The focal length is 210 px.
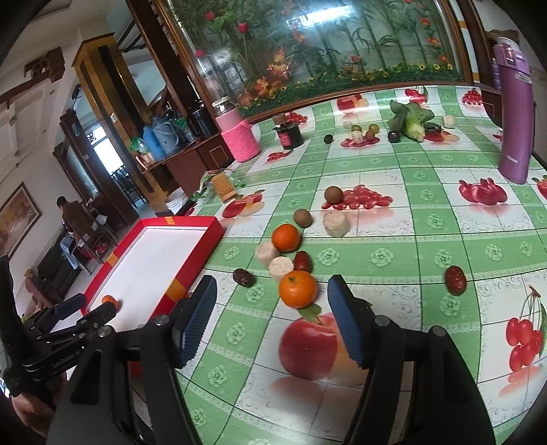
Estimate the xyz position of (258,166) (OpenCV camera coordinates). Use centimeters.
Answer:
(-3.0, -14.1, 48.8)

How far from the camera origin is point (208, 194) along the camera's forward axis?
1.590ft

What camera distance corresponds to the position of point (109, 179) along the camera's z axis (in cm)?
280.2

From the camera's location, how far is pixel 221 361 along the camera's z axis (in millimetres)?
168

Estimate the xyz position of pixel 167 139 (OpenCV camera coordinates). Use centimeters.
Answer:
(-82.5, -68.5, 142.5)

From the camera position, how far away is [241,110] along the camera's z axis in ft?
4.39

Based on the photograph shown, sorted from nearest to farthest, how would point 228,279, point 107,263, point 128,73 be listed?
point 228,279, point 107,263, point 128,73

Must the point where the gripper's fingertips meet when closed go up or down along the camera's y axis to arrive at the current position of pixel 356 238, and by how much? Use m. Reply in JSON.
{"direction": "up", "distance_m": 0.022}

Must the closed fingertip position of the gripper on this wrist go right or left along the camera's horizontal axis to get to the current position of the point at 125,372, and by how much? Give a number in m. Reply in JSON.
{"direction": "left", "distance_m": 0.054}

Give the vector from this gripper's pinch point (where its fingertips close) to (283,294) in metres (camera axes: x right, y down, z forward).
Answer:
(0.010, 0.023, 0.046)

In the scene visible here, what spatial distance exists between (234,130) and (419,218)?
0.46 meters

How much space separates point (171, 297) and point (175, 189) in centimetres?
214.3

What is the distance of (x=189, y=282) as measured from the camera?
0.26 m

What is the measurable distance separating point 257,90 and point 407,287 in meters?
1.42

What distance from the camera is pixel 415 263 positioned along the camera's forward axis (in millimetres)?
165

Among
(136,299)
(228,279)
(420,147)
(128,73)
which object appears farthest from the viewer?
(128,73)

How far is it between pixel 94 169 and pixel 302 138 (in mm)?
3729

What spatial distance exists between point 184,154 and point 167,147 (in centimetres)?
19.2

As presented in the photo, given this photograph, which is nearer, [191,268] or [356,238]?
[356,238]

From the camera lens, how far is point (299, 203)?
308 millimetres

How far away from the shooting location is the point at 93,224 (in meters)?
2.30

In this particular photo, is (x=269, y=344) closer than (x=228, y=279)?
Yes

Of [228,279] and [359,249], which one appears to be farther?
[228,279]

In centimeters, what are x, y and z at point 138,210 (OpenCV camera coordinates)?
(-256.2, -29.6, 350.6)

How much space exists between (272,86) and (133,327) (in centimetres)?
140.8

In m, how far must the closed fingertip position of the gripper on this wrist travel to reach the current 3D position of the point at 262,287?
0.10

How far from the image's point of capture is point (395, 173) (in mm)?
271
